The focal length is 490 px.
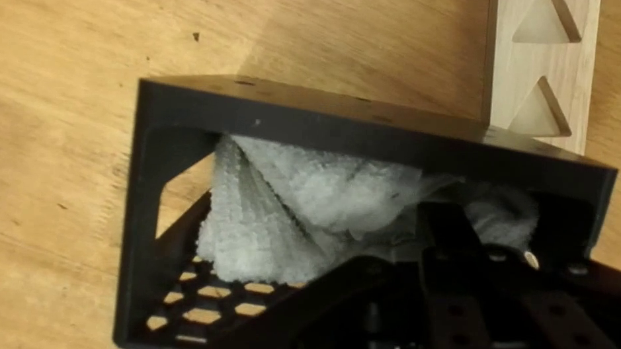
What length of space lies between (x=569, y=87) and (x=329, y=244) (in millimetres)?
156

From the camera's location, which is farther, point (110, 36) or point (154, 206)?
point (110, 36)

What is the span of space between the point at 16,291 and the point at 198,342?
0.194 metres

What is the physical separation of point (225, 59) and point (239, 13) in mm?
24

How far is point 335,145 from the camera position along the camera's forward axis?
128 mm

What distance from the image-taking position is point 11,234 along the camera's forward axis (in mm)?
284

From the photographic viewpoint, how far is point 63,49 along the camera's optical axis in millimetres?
261

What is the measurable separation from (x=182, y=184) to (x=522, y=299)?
210 millimetres

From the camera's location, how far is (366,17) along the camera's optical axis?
0.821 ft

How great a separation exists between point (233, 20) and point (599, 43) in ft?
0.636

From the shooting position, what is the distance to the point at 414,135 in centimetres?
12.6

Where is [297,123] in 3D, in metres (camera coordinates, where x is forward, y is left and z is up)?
(0.126, 0.003, 0.013)

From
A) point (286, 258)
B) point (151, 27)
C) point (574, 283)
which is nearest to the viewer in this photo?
point (574, 283)

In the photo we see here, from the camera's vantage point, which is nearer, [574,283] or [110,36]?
[574,283]

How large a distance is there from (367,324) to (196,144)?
0.092 metres

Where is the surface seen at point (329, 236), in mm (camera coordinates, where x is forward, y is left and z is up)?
(179, -7, -23)

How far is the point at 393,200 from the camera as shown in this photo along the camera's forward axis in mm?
163

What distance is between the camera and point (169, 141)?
0.147 m

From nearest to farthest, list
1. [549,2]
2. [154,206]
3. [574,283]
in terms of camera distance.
[574,283] < [154,206] < [549,2]

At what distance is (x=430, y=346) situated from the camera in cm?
8.5

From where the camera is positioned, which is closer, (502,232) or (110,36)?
(502,232)

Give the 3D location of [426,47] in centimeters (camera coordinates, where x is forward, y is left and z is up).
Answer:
(25.2, -6.2, 6.7)

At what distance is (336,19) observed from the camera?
25.1cm
